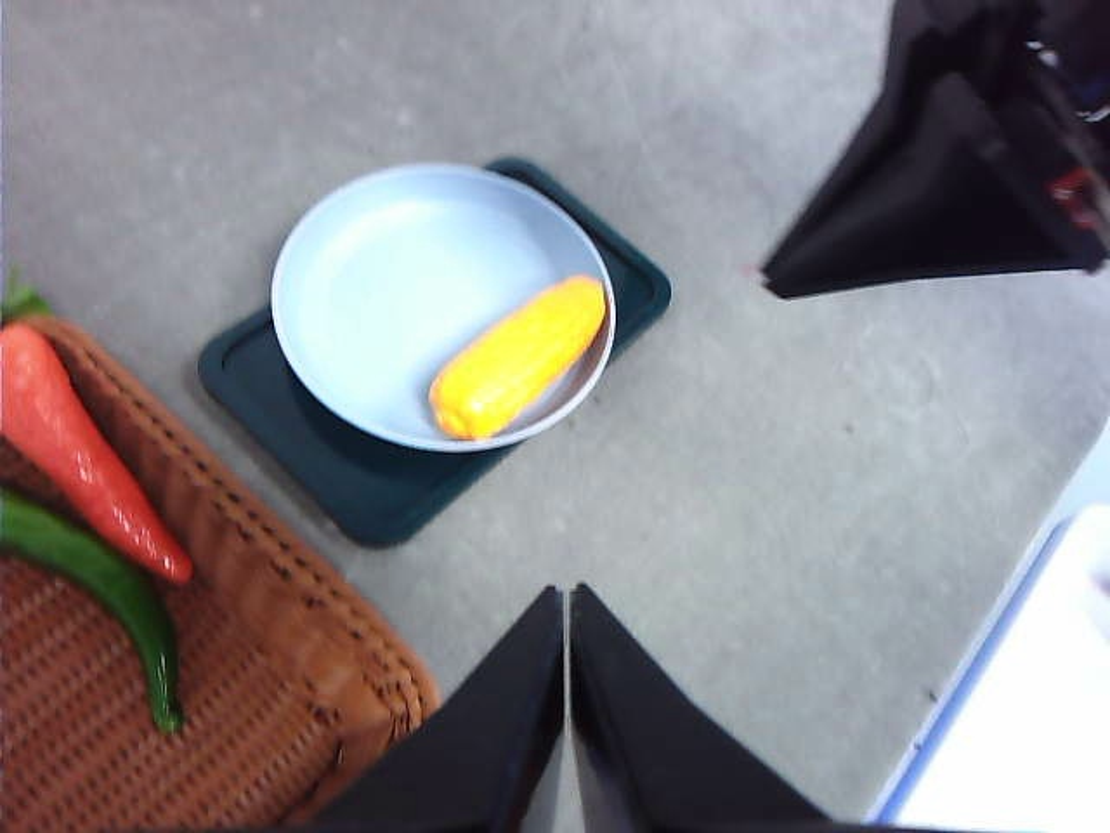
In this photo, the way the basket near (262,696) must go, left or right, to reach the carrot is left.
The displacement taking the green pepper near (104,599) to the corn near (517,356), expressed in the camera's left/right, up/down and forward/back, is 18.4 cm right, 12.0 cm up and 9.2 cm forward.
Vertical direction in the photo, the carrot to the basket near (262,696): down.
